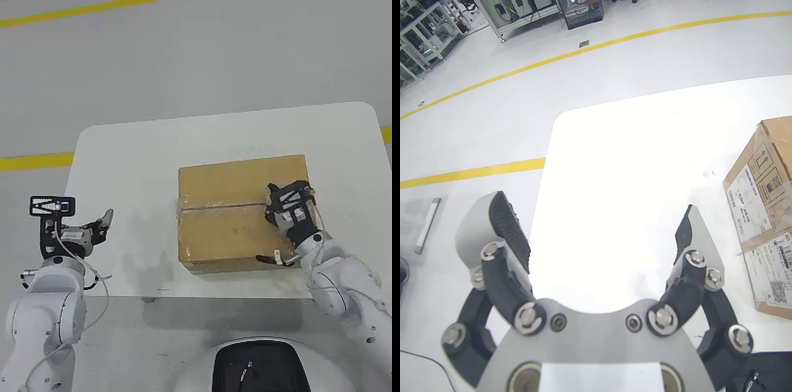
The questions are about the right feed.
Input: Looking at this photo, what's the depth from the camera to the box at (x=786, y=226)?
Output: 18.7 centimetres
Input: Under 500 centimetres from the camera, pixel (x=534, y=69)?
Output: Yes
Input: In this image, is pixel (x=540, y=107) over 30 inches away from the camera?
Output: Yes
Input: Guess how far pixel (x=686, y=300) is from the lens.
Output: 6.8 centimetres
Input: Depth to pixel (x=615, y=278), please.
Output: 33.7 centimetres
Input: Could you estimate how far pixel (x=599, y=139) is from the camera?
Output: 48.9 centimetres
